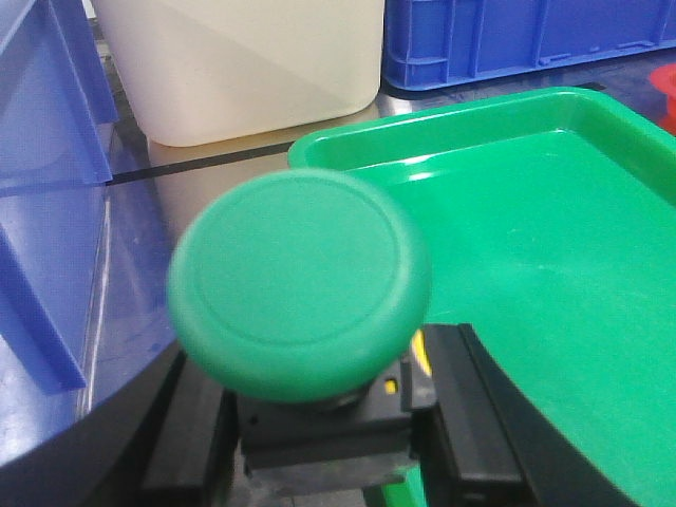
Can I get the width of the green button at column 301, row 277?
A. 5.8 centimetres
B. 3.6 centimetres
B.

